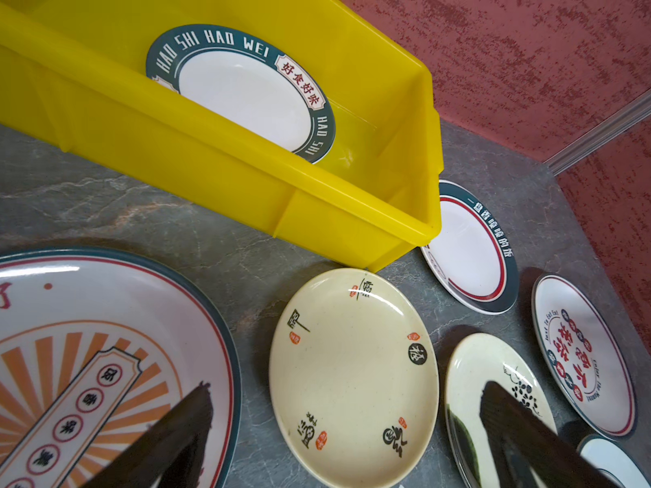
[request] 6 inches: is the cream plate at pixel (352,359) farther than that from the camera? Reply YES or NO.
[reply] YES
[request] What is the depth value of the orange sunburst plate at pixel (65,338)? (in inches)
[reply] 7
[request] I'd like to know the distance between the orange sunburst plate at pixel (65,338) and the cream plate at pixel (352,359). (in inches)
[reply] 7
[request] Depth estimate for pixel (220,282), please. (in inches)
[reply] 9
[request] Relative to the camera, is pixel (432,300) nearer than the yellow plastic bin at pixel (212,169)? Reply YES or NO.
[reply] NO
[request] Depth of pixel (242,72) from the viewer? (in inches)
[reply] 12
[request] Given pixel (109,357) and pixel (550,376), return the one closer to the camera.
[reply] pixel (109,357)
[request] What depth does the camera see pixel (433,68) at? (in inches)
[reply] 18
